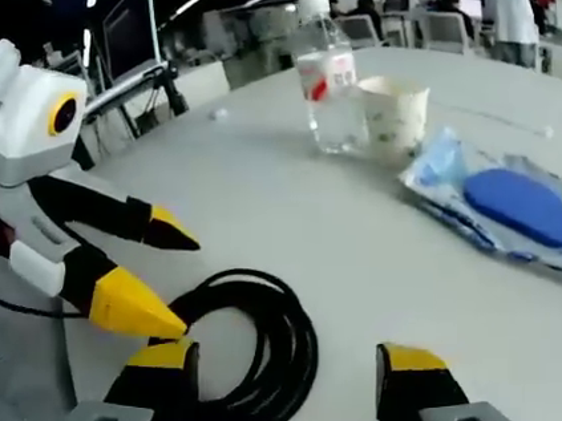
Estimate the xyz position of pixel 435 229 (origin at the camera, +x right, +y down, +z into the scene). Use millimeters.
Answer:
(116, 13, 189)

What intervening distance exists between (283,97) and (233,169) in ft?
0.945

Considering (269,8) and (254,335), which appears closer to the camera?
(254,335)

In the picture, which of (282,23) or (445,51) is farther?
(282,23)

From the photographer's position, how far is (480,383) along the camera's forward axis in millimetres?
97

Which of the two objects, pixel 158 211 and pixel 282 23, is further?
pixel 282 23

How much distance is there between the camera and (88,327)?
0.616 ft

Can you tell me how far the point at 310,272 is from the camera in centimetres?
18.9

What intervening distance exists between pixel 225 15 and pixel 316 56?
5.417 metres

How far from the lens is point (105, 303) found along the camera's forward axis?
0.339ft

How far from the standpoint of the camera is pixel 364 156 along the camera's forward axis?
11.56 inches

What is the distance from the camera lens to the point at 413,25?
8.671 feet

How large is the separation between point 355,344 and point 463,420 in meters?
0.098

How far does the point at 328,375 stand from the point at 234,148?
33.3 cm

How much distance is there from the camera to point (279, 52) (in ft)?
14.635

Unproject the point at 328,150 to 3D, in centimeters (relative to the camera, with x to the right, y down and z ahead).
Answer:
(5.5, -6.9, 31.7)

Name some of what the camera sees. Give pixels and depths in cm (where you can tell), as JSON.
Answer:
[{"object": "monitor", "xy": [133, 29], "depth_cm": 52.8}, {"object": "bottle", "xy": [330, 84], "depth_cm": 25.6}, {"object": "cable", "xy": [295, 343]}]

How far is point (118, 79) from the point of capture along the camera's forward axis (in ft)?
2.184
